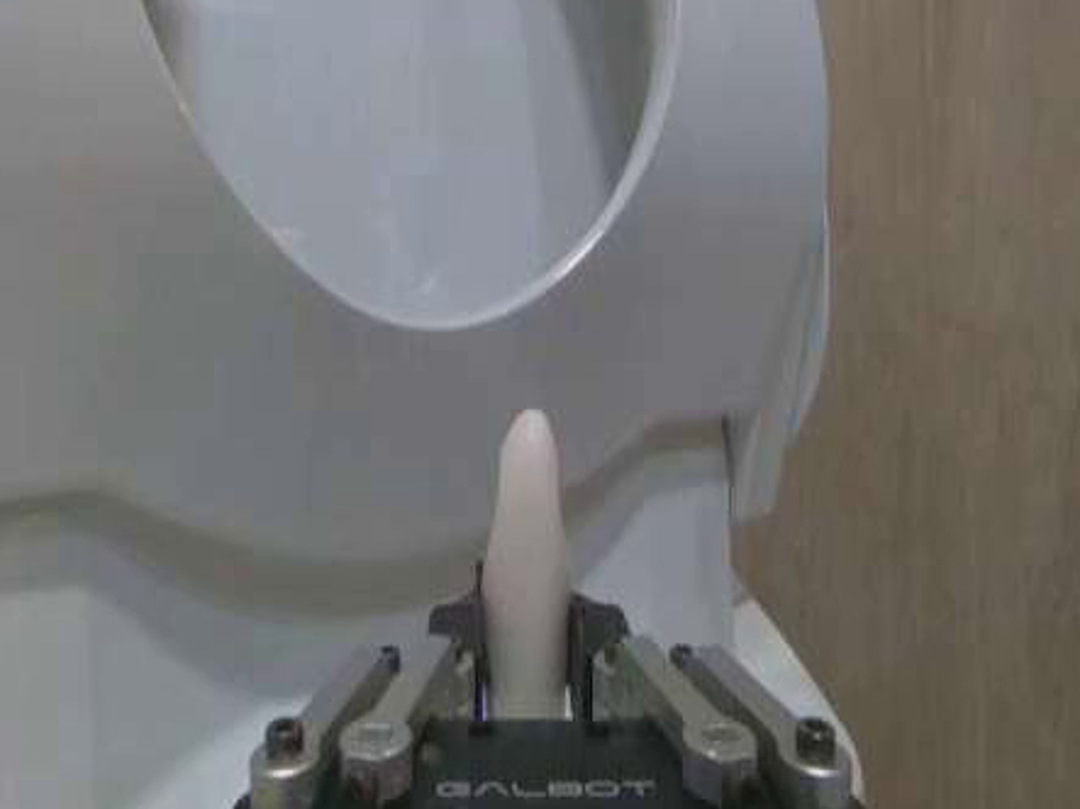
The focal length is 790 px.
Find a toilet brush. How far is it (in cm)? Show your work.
Position in the image: (525, 561)
Endpoints: (482, 568), (569, 562)
Apparent size = √((569 − 482)² + (568 − 562)²) = 87 px
True size ≈ 2.0 cm
Depth = focal length × true size ÷ apparent size = 790 × 2.0 ÷ 87 = 18.2 cm
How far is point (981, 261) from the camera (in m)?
0.582
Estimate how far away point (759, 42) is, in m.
0.319
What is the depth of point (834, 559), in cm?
69.2
